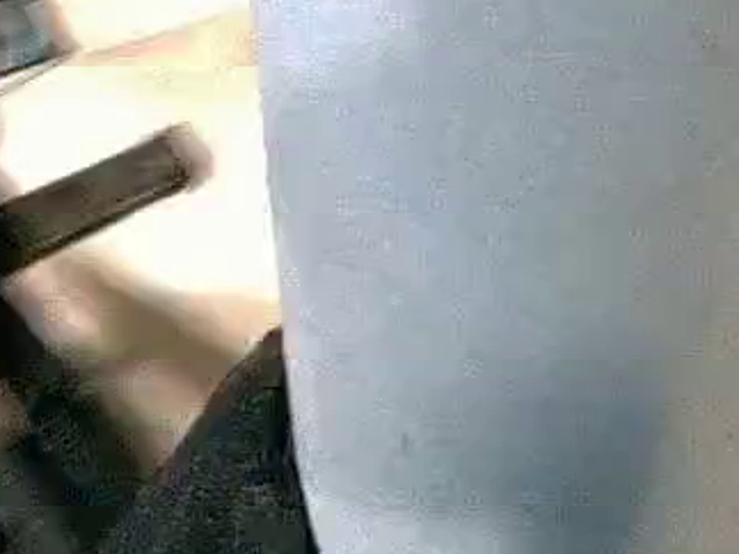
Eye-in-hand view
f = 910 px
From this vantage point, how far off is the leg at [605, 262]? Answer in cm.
5.3
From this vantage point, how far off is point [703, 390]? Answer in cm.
5.7
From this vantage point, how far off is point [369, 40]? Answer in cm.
5.2
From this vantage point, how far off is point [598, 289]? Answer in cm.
5.3
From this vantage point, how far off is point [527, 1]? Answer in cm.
4.7
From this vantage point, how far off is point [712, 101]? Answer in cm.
4.8
